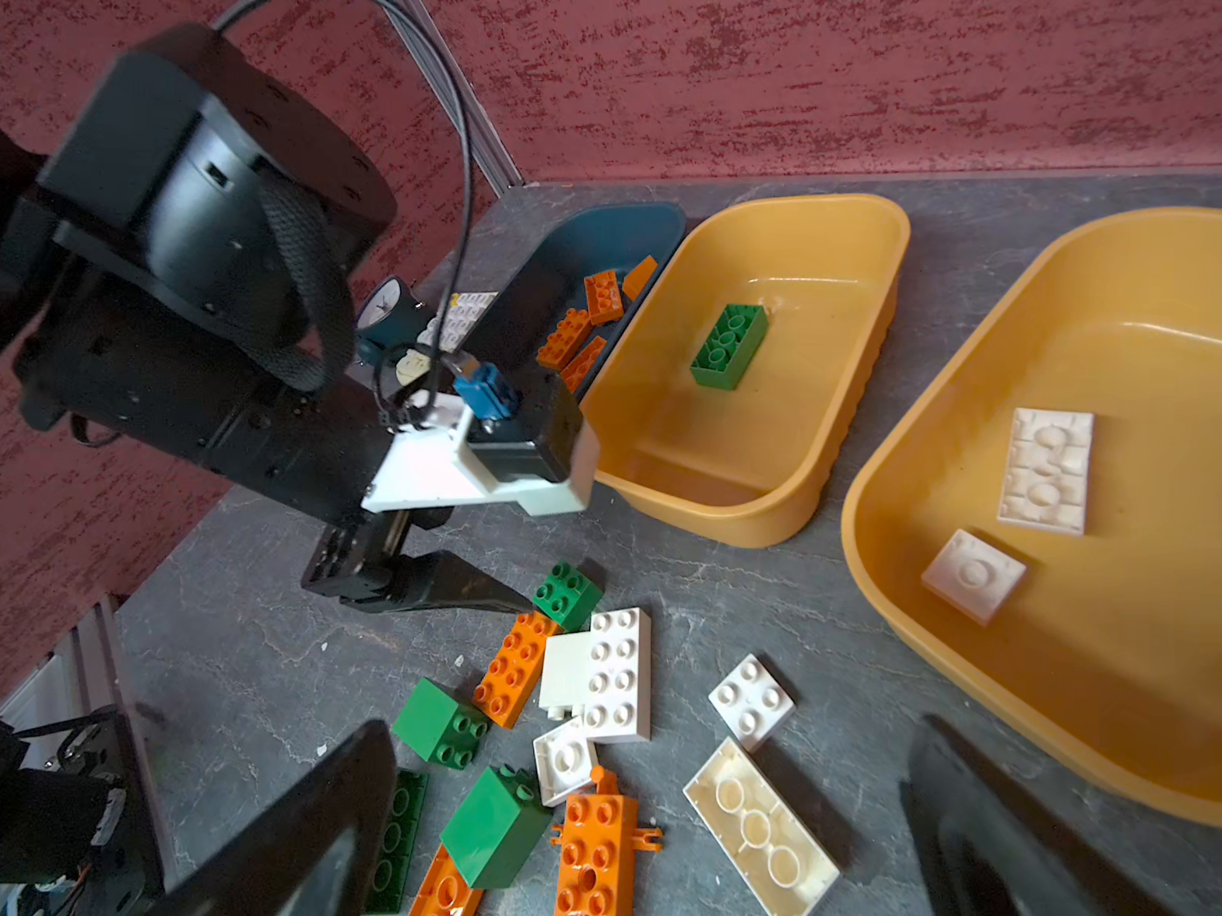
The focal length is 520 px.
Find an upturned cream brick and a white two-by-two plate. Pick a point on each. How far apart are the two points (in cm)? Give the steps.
Upturned cream brick: pixel (760, 833), depth ≈ 22.6 cm
White two-by-two plate: pixel (750, 701), depth ≈ 26.5 cm
Offset in the image plane ≈ 3.6 cm
Depth offset = 26.5 - 22.6 = 3.9 cm
Distance = √(offset in the image plane² + depth offset²) = √(3.6² + 3.9²) = 5.3 cm
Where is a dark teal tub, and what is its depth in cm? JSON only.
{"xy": [614, 234], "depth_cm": 50.7}
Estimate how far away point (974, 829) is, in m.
0.077
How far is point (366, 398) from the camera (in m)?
0.226
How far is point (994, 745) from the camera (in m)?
0.227
